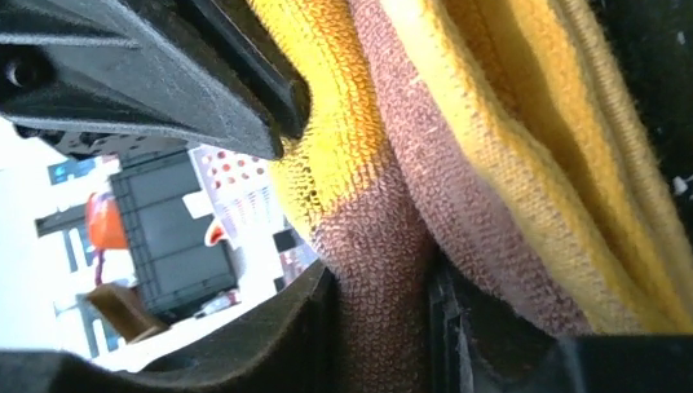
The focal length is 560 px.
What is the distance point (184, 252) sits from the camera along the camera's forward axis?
2.65 metres

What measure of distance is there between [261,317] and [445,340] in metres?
0.04

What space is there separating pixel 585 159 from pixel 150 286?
8.947 ft

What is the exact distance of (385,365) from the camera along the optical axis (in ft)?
0.38

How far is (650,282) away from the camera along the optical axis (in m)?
0.07

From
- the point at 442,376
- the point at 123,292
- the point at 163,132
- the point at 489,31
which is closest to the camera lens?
the point at 489,31

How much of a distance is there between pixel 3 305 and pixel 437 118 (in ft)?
9.84

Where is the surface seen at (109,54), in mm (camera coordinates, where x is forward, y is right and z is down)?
(130, -51, -31)

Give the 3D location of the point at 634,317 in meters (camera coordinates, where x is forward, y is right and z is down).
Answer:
(0.071, 0.039, 0.016)

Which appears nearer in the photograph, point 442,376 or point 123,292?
point 442,376

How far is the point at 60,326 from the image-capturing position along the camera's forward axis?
2.66 metres

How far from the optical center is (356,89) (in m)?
0.12

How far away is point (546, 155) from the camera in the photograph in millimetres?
78

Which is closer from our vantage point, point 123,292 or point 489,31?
point 489,31

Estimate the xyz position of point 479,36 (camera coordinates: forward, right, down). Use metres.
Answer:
(0.085, 0.021, -0.025)

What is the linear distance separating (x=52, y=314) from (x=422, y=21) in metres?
2.94

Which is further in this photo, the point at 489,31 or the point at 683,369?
the point at 489,31

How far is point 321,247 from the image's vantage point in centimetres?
11.9

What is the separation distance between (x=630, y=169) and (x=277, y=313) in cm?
6.1

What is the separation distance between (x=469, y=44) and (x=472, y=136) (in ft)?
0.05

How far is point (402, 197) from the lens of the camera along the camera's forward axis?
0.370ft

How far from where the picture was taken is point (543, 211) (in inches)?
3.05

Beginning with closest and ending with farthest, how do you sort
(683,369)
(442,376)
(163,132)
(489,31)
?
1. (683,369)
2. (489,31)
3. (442,376)
4. (163,132)
